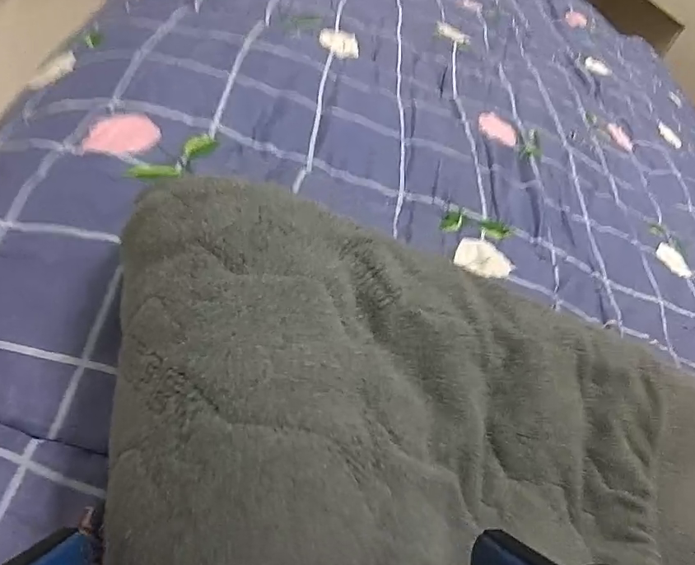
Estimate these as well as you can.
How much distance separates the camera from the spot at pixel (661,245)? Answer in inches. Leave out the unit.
21.7
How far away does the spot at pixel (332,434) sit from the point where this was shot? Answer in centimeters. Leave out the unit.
14.8
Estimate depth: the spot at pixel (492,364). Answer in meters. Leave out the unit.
0.197
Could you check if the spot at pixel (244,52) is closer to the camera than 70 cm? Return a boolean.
True
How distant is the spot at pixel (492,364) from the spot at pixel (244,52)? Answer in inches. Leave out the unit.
13.7
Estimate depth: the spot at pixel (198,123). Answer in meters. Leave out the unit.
0.359
